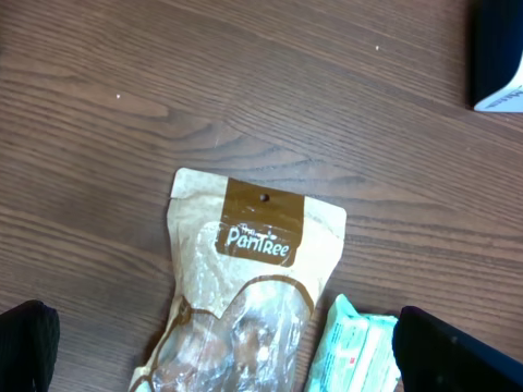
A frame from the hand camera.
To hold on to the white barcode scanner near 520,66 for as long as possible while panning, which way should the camera go, right or left? Answer: right
If this photo were flipped horizontally, which side of the teal packet near 353,368 would the white barcode scanner near 520,66 appear on, left or right? Answer: left
A scan reads the image's pixels row by row starting from the bottom. Which does it reach first, the white barcode scanner near 520,66 or the PanTree snack pouch near 258,235? Answer: the PanTree snack pouch
Starting a slow downward pan at the top of the picture, which would a viewer see before the other: the teal packet near 353,368 or the white barcode scanner near 520,66? Answer: the white barcode scanner
If a laser pointer's dot moved from the PanTree snack pouch near 258,235 to the teal packet near 353,368 on a screen displaying this picture, would it travel left or right? Answer: right
